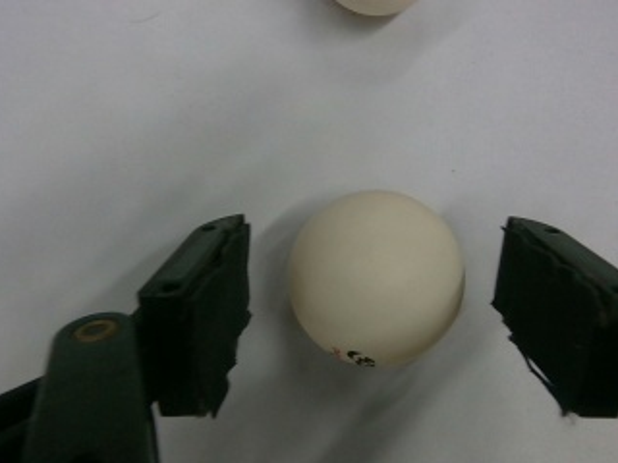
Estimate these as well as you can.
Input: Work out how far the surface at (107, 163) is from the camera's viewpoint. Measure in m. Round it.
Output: approximately 0.12 m
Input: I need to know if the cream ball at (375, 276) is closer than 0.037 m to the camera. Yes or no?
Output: no
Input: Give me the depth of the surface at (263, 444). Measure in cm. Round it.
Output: approximately 11 cm
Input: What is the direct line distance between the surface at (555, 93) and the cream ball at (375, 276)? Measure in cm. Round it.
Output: approximately 10 cm
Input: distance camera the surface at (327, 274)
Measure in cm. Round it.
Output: approximately 8 cm
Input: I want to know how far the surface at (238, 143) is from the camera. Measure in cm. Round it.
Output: approximately 12 cm
